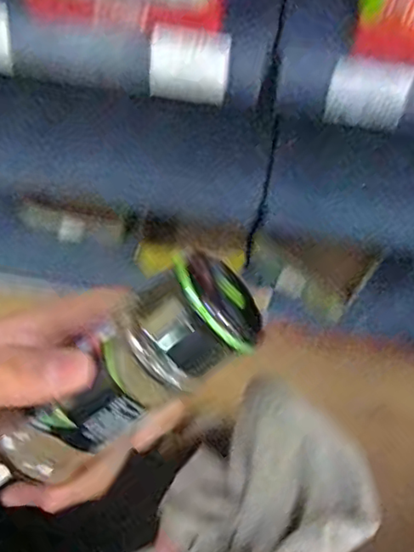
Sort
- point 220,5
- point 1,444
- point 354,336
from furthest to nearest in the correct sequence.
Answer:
point 354,336
point 220,5
point 1,444

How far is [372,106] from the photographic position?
0.564m

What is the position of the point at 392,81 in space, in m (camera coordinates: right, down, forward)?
(0.163, -0.167, 0.542)

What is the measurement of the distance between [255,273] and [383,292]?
24.9 centimetres

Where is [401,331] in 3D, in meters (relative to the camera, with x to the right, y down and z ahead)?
(0.394, 0.115, 1.192)

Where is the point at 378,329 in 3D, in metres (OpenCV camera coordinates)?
(0.351, 0.113, 1.206)

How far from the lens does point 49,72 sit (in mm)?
619

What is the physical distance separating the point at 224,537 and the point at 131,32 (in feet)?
1.505

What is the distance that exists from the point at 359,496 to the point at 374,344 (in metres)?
1.047

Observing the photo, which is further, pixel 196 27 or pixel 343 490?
pixel 196 27

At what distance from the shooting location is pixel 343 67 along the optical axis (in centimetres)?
54.2

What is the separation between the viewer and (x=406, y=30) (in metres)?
0.513

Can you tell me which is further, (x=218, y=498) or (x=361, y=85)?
(x=361, y=85)

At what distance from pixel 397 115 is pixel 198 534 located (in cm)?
45.4

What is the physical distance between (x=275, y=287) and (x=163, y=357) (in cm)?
96.5

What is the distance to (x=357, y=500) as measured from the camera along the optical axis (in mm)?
227

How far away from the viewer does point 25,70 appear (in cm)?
60.9

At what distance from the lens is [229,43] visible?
0.552m

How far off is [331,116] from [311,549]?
1.472 feet

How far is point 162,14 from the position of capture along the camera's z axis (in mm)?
542

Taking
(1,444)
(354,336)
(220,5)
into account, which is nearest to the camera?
(1,444)

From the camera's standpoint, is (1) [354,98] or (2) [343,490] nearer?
(2) [343,490]

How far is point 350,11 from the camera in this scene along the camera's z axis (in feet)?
1.740
